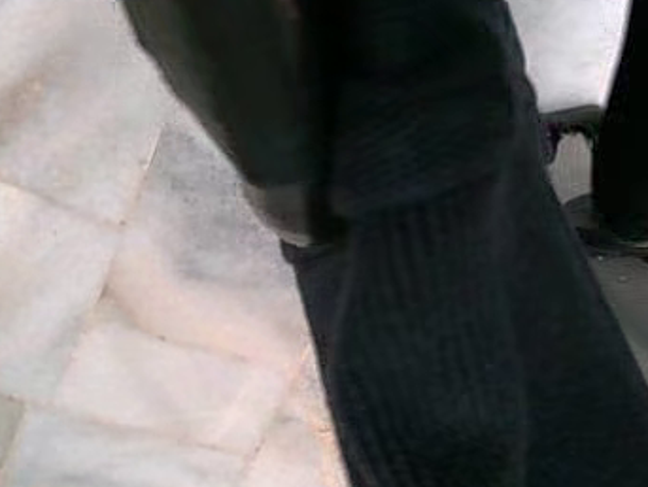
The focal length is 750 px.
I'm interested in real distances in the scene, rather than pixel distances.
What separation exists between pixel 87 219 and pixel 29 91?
14.2 cm

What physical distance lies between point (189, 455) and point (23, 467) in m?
0.20

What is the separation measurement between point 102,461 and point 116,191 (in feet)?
1.20

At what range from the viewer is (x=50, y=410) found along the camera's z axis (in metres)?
0.95

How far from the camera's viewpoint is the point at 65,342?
91.5 centimetres

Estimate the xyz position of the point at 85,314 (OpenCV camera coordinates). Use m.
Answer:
(-0.270, 0.082, 0.900)

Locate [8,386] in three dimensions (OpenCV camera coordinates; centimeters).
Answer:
(-37.1, 17.0, 93.7)

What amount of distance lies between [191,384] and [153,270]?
0.16 metres

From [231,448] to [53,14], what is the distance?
0.55 metres

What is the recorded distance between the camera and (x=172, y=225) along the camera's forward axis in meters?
0.86

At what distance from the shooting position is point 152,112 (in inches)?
31.92

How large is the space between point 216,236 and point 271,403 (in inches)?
9.17

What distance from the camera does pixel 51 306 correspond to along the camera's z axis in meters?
0.90

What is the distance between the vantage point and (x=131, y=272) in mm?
880

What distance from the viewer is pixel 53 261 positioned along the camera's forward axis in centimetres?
87.3

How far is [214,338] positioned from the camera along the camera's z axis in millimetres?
917

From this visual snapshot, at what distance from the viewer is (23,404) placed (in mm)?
949

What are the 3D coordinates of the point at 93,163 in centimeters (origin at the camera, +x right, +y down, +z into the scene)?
(-23.8, -8.3, 83.2)
